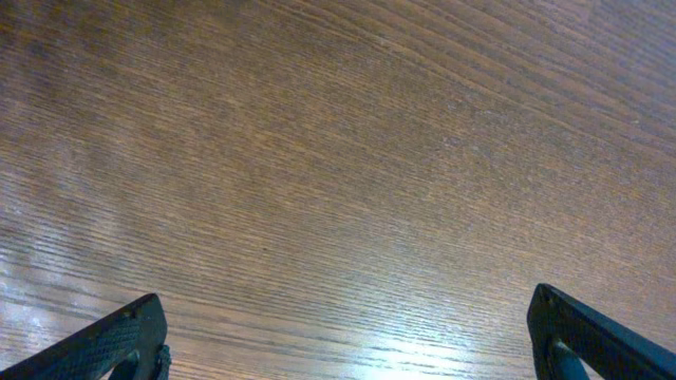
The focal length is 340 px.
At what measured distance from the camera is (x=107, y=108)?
15.0 centimetres

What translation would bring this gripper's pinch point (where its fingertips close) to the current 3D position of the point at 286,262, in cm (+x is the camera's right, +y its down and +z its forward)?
(-2.5, 0.2, 7.8)

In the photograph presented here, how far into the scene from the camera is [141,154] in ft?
0.509

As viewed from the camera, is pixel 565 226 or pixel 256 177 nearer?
pixel 256 177

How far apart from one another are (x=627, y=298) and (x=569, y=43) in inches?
6.22

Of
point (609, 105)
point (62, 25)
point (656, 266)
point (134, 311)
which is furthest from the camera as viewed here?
point (656, 266)

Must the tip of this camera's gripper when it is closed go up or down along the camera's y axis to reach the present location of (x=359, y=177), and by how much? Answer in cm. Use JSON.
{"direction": "up", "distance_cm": 4.0}

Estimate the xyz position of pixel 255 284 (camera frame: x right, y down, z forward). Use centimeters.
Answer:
(-4.2, 4.7, 17.3)

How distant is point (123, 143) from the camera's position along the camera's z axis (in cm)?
15.3

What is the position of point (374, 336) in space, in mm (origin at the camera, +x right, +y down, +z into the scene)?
(19, 80, 188)

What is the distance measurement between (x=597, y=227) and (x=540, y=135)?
68mm

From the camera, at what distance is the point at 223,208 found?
0.540 feet

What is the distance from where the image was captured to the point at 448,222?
0.601 feet

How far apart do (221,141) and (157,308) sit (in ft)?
0.285

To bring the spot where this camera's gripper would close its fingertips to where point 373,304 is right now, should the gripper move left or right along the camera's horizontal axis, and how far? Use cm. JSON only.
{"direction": "right", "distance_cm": 1.9}

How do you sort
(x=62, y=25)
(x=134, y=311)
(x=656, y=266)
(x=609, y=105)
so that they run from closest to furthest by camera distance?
1. (x=134, y=311)
2. (x=62, y=25)
3. (x=609, y=105)
4. (x=656, y=266)

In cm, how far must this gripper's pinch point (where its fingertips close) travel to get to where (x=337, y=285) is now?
8.6

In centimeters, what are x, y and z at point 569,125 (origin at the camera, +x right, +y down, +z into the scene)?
(12.5, -3.6, 18.5)

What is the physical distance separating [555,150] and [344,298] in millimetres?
139

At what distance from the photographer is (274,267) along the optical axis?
0.173 metres

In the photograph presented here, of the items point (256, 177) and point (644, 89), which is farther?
point (644, 89)

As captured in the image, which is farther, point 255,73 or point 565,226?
point 565,226

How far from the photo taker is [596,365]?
63 mm

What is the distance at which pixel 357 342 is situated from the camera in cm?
18.7

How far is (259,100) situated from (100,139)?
0.072m

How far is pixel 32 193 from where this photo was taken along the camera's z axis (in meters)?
0.151

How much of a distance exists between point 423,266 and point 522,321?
3.83 inches
